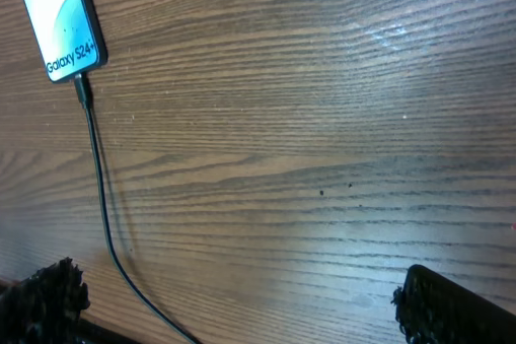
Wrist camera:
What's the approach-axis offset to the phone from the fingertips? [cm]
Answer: 21.4
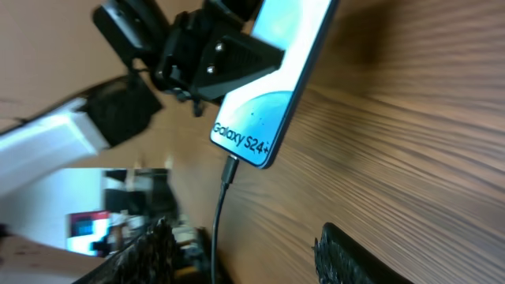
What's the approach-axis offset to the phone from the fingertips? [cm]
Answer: 12.6
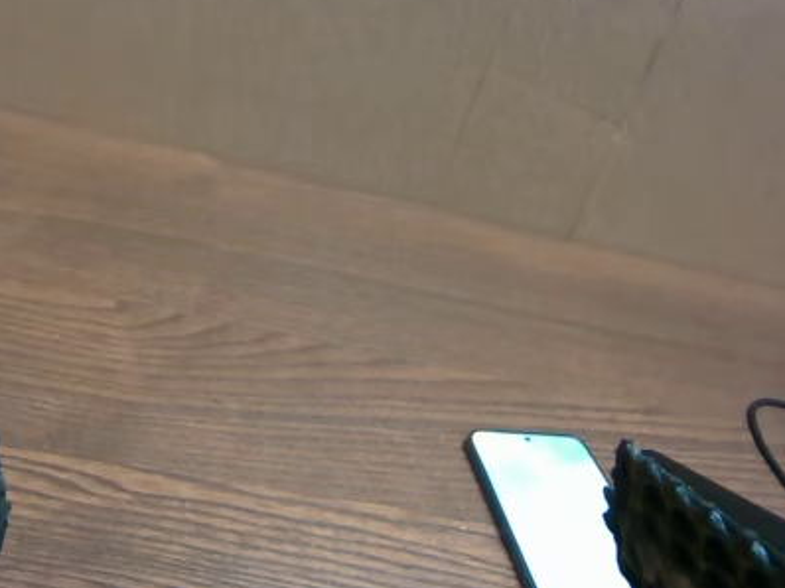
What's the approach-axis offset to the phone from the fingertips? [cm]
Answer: 17.8
